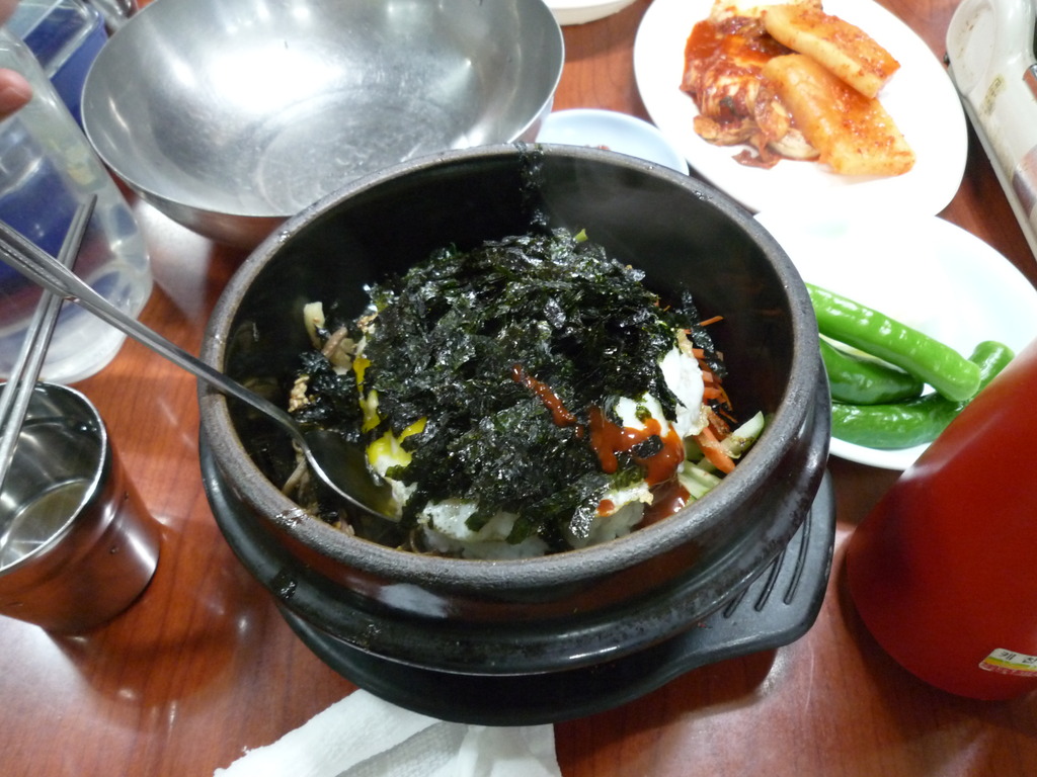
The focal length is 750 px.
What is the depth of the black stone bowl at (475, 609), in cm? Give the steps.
Edge pixels: (200, 433), (829, 433)
Actual size ≈ 20.4 cm
Size in the image = 829 - 200 = 629 px
Distance from the camera = focal length · actual size / size in the image = 750 · 20.4 / 629 = 24.3 cm
